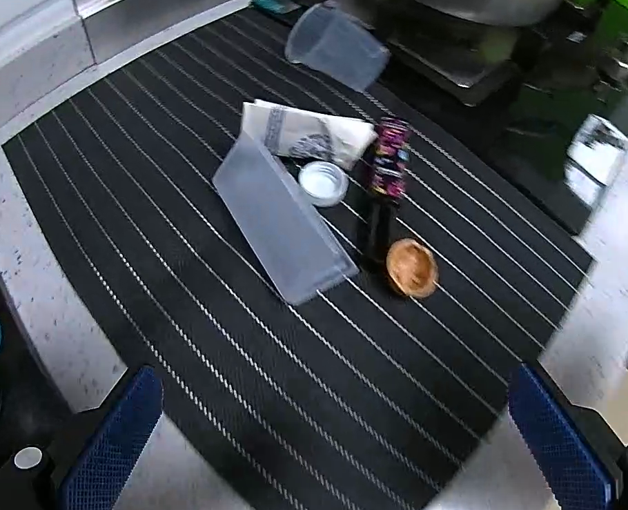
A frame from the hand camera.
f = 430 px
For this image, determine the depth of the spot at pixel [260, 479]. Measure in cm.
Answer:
21.1 cm.
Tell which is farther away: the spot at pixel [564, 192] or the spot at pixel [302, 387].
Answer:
The spot at pixel [564, 192].
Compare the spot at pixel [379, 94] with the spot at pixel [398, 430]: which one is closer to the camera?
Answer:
The spot at pixel [398, 430].
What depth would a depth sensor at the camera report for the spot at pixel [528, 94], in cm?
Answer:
37.0 cm.
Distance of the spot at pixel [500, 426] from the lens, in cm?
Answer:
22.9 cm.
